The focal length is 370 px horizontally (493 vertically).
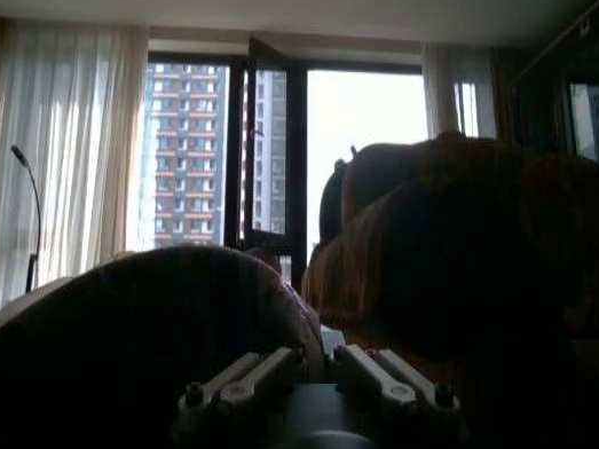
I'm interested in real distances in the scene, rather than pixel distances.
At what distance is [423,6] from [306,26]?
91.3 cm

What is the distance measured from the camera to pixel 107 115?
9.939ft

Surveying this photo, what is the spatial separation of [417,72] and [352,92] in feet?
2.13

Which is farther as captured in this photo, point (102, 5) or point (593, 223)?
point (102, 5)

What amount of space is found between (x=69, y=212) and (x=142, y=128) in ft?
2.51

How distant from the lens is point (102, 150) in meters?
2.98

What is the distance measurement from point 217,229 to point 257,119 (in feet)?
2.60

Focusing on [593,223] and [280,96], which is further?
[280,96]

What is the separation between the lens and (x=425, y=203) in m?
0.57

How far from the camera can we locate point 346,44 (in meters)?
3.31

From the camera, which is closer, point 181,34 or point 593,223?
point 593,223

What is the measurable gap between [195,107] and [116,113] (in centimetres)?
66.6

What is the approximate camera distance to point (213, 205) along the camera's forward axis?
3234mm

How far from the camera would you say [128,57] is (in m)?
3.10

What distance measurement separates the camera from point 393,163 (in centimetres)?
122.2

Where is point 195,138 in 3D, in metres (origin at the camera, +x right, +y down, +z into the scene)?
(-0.943, -0.583, 3.300)

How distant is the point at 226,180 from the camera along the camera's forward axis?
10.774 feet

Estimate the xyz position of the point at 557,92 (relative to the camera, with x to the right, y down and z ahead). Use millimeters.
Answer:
(1860, -717, 2735)

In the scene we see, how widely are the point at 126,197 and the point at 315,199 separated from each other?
61.22 inches

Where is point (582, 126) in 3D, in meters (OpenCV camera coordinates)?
(1.940, -0.504, 2.606)

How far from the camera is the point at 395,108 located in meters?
3.54
